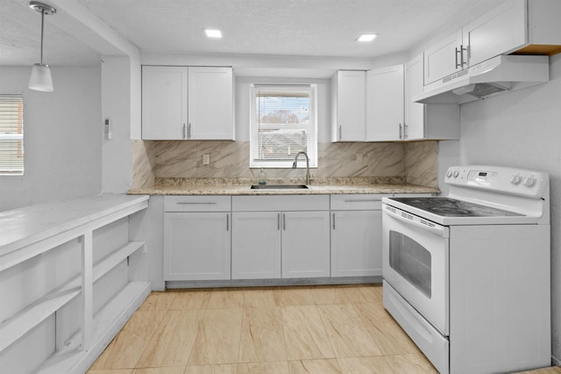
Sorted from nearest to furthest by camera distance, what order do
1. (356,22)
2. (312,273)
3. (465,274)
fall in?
(465,274) → (356,22) → (312,273)

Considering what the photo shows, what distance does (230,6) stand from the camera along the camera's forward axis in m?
2.22

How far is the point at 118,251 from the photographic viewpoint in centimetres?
258

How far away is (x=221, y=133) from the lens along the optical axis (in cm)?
319

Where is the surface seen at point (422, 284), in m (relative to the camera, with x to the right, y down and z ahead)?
(0.87, 0.60, 1.94)

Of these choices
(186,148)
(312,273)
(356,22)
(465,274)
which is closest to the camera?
(465,274)

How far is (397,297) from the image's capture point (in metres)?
2.26

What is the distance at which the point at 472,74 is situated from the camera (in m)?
1.92

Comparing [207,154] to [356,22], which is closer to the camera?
[356,22]

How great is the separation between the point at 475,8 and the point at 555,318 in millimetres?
2047

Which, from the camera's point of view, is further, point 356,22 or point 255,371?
point 356,22

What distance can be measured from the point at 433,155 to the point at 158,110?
107 inches

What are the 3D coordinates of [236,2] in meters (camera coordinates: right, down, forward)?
(-0.30, -1.26, 2.16)

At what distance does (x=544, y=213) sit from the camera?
1718mm

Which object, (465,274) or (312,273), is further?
(312,273)

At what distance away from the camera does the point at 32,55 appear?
323cm

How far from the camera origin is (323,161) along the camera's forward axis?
3.66 metres

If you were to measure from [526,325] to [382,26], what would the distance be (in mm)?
2261

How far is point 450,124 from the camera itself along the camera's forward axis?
2691mm

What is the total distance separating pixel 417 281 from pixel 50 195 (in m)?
3.88

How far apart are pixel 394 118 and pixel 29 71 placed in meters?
4.02

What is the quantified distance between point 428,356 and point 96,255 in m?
2.29

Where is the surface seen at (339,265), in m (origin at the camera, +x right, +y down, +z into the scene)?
(0.56, 0.74, 2.97)
